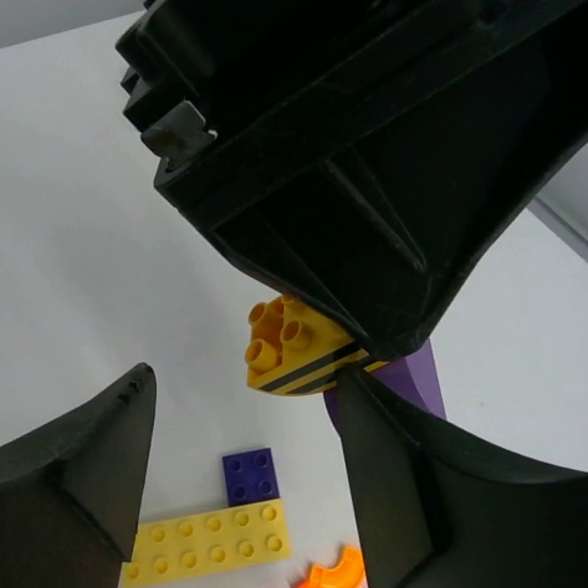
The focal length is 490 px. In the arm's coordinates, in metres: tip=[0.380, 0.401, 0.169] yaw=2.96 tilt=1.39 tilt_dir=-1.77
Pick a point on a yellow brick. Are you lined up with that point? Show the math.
Yellow brick: at (228, 540)
Spot straight below the gripper: (245, 378)
Error right in the image ≈ 0.006 m, ignoring height (the point only appears left of the landing spot because of the viewpoint)
Error up in the image ≈ -0.028 m
Image right, in the arm's axes = (cos(yaw), sin(yaw)) = (cos(2.96), sin(2.96)) = (-0.984, 0.181)
Image up, in the arm's axes = (-sin(yaw), cos(yaw)) = (-0.181, -0.984)
Move = error right × image right + error up × image up = 0.006 × (-0.984, 0.181) + (-0.028) × (-0.181, -0.984) = (-0.001, 0.029) m
New position = tip + move = (0.380, 0.401) + (-0.001, 0.029) = (0.379, 0.430) m
Distance to move = √((-0.001)² + 0.029²) = 0.029 m
Lined up (within 0.02 m)? 0.029 ≥ 0.02, so no
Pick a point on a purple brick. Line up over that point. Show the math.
Purple brick: at (250, 475)
Spot straight below the gripper: (245, 378)
Error right in the image ≈ 0.020 m
Error up in the image ≈ 0.008 m, ignoring height (the point only appears below the landing spot because of the viewpoint)
Image right, in the arm's axes = (cos(yaw), sin(yaw)) = (cos(2.96), sin(2.96)) = (-0.984, 0.181)
Image up, in the arm's axes = (-sin(yaw), cos(yaw)) = (-0.181, -0.984)
Move = error right × image right + error up × image up = 0.020 × (-0.984, 0.181) + 0.008 × (-0.181, -0.984) = (-0.021, -0.004) m
New position = tip + move = (0.380, 0.401) + (-0.021, -0.004) = (0.359, 0.397) m
Distance to move = √((-0.021)² + (-0.004)²) = 0.021 m
Lined up already (within 0.02 m)? 0.021 ≥ 0.02, so no
